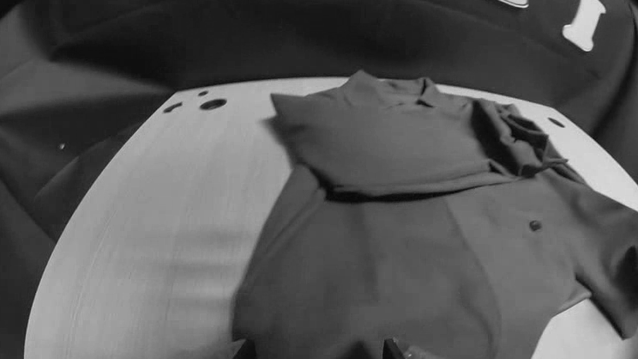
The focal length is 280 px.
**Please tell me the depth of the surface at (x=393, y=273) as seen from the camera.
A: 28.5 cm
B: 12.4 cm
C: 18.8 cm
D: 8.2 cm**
C

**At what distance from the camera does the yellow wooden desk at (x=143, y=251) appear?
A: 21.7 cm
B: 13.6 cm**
A

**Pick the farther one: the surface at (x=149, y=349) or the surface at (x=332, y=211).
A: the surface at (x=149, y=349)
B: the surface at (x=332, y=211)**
B

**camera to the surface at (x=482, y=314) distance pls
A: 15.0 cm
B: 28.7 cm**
A

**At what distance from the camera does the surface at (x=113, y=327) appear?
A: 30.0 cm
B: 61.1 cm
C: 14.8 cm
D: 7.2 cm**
C

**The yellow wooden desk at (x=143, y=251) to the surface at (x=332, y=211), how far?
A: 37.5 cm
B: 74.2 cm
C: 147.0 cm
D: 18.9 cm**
D

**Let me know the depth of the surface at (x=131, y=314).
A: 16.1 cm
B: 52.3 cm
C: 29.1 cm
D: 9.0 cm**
A

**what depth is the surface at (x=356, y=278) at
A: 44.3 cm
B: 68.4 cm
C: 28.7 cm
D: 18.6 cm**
D

